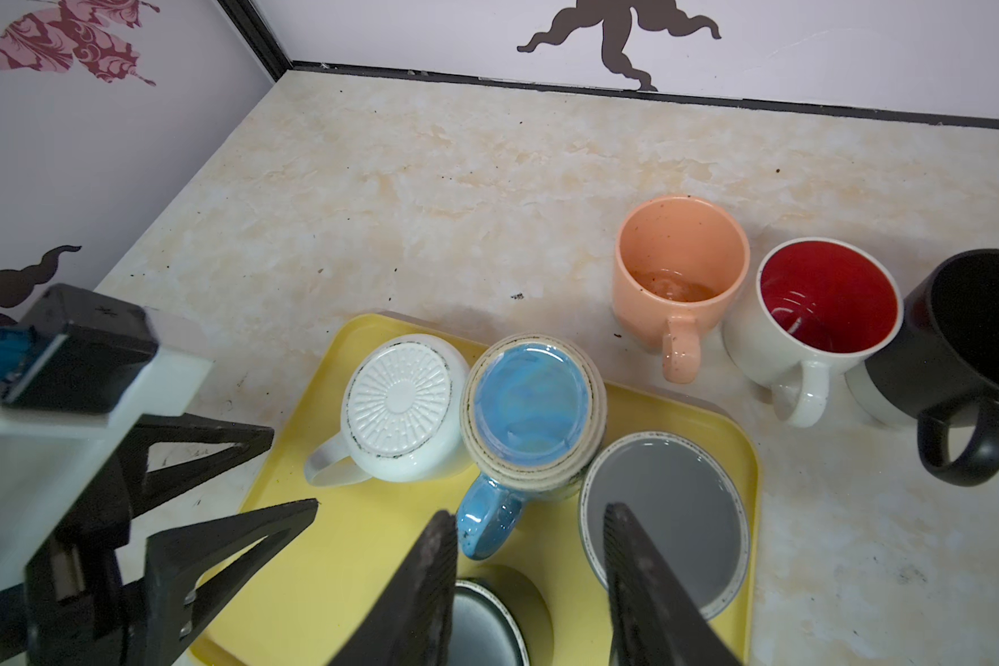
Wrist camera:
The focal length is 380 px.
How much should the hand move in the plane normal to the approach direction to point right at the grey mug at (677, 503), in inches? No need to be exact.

Move the gripper 3 in to the right and 3 in down.

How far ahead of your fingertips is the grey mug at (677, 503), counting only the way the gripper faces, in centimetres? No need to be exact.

Estimated 6 cm.

